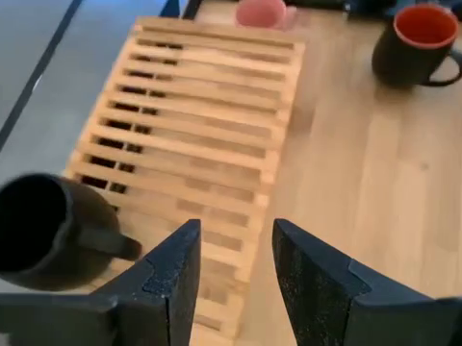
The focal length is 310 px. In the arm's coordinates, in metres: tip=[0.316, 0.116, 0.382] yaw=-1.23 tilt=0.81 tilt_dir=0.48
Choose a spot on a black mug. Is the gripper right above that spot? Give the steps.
Black mug: pixel (40, 231)
Where the gripper would land: (252, 302)
Gap right in the picture: about -0.201 m
Gap up in the picture: about 0.053 m
Picture right, in the arm's axes = (cos(yaw), sin(yaw)) = (cos(-1.23), sin(-1.23)) = (0.334, -0.942)
Picture up, in the arm's axes = (-sin(yaw), cos(yaw)) = (0.942, 0.334)
Move = gap right * picture right + gap up * picture up = -0.201 * (0.334, -0.942) + 0.053 * (0.942, 0.334) = (-0.017, 0.207) m
New position = tip + move = (0.316, 0.116) + (-0.017, 0.207) = (0.299, 0.323) m
Distance to move = sqrt((-0.017)^2 + 0.207^2) = 0.208 m
Lined up (within 0.02 m)? 0.208 >= 0.02, so no
